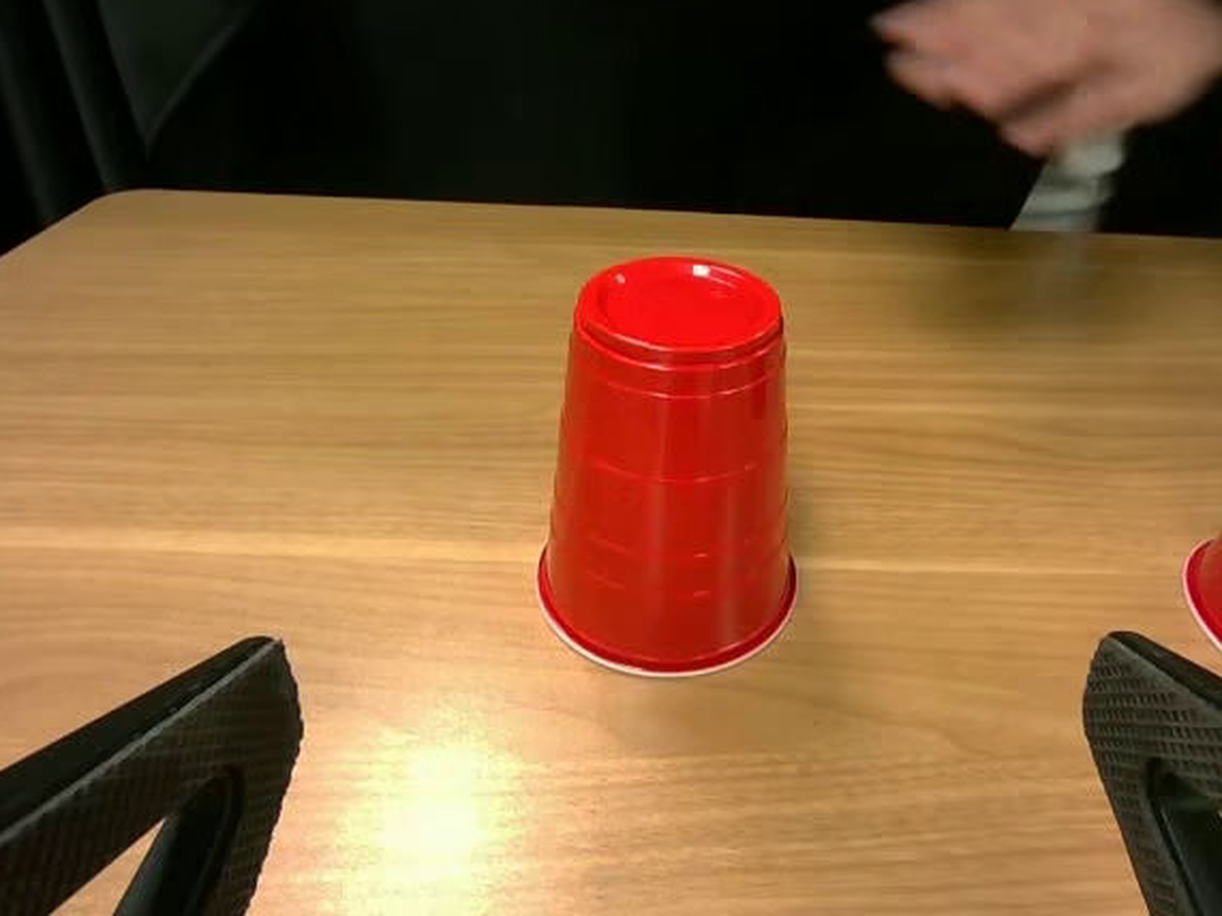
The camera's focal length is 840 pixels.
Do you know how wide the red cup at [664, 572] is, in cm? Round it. roughly 7 centimetres
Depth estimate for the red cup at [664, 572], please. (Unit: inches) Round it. roughly 10 inches
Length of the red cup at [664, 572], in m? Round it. roughly 0.13 metres
